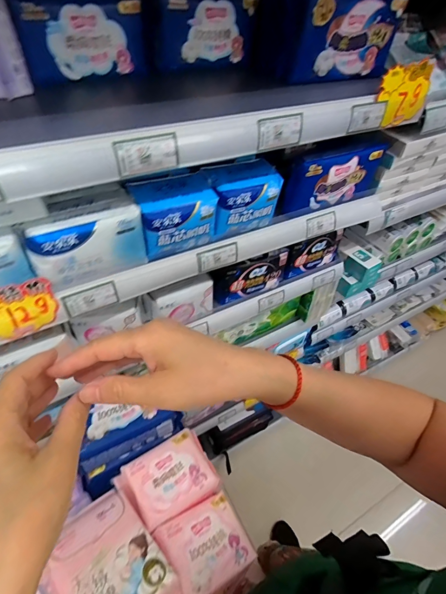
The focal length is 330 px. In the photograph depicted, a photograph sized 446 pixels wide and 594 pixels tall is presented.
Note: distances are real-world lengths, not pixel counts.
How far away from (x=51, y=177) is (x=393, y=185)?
624 millimetres

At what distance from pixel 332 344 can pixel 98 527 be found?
0.976 meters

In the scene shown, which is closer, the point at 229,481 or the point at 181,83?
the point at 181,83

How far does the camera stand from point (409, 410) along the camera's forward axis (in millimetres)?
297

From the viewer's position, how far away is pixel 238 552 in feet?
1.354

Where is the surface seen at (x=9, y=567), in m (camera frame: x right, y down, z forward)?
(-0.098, 0.124, 0.153)

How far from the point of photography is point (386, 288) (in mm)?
1148

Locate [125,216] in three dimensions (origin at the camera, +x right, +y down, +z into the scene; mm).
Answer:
(-112, -93, 371)

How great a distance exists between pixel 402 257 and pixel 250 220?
2.298 ft

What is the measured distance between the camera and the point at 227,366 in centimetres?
23.4

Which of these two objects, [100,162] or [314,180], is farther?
[314,180]

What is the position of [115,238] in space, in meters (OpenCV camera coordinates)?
(-0.127, -0.069, 0.381)

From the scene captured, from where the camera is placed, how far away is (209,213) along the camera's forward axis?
418 mm

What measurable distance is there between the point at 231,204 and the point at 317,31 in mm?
240

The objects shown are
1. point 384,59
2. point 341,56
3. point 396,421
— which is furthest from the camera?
point 384,59

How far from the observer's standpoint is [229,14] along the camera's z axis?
42.7cm

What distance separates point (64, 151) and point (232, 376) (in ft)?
0.797

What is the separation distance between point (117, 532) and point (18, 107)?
495 mm

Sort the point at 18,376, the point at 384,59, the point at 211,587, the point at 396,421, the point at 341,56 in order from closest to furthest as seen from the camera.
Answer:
1. the point at 18,376
2. the point at 396,421
3. the point at 211,587
4. the point at 341,56
5. the point at 384,59

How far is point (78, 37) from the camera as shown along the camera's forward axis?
0.362m

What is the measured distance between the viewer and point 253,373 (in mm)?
240

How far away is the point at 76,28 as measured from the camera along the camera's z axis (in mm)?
355
